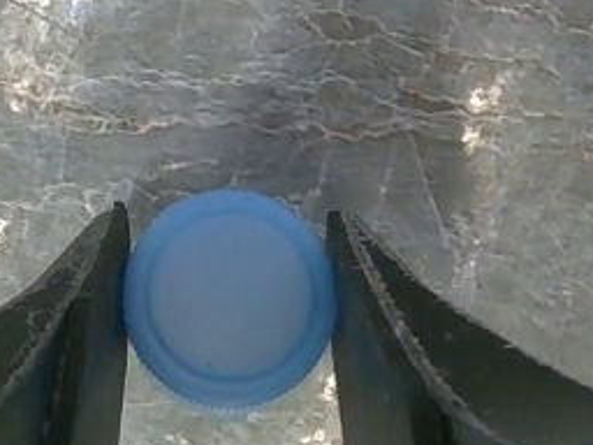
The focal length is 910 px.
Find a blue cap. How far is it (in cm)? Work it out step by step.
Pixel: (230, 286)
Endpoints: (229, 191), (229, 409)
Size in the image = 409 - 191 = 218 px
Actual size ≈ 3.1 cm
Depth = focal length × actual size / size in the image = 910 × 3.1 / 218 = 12.9 cm
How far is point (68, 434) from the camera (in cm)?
8.9
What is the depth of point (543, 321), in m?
0.152
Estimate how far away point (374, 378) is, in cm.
9.9
